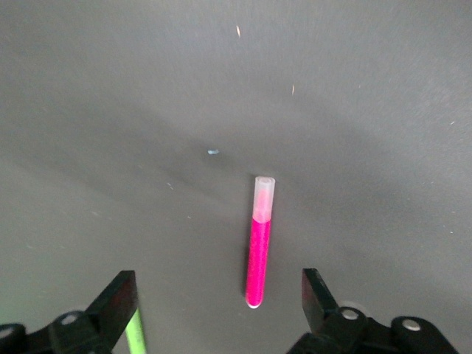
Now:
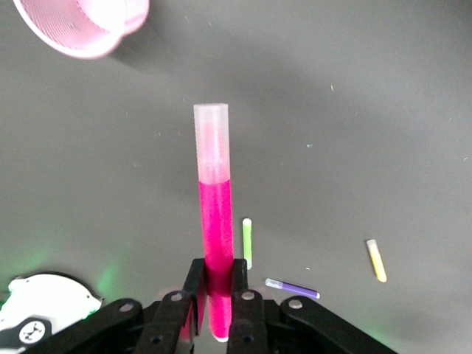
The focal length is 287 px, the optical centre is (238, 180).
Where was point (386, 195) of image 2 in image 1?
[372, 265]
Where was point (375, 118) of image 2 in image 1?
[329, 99]
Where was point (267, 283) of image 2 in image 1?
out of view
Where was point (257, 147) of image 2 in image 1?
[119, 148]
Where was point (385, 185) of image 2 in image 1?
[367, 243]
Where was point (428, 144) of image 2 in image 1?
[447, 162]
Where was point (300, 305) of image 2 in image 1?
on the gripper
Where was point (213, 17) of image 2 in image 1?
out of view
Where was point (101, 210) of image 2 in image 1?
out of view
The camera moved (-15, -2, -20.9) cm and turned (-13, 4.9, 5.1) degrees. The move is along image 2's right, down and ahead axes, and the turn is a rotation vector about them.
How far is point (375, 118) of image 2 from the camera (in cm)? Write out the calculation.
Match in image 1: (329, 99)
Lens distortion: small
Without the rotation = (329, 99) rotated by (13, -4.9, -5.1) degrees = (299, 18)
Parallax in y = 18 − 118 = -100 px
Pixels from centre = 18 − 180 = -162 px
Depth = (focal length × move down − pixels from centre × move ahead) / parallax = (287 × (-2) − (-162) × (-20.9)) / (-100) = (-574 − 3385.8) / (-100) = -3959.8 / (-100) = 39.6 cm
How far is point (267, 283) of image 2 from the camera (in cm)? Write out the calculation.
Match in image 1: out of view, so can't triangulate
Depth ≈ 61.2 cm
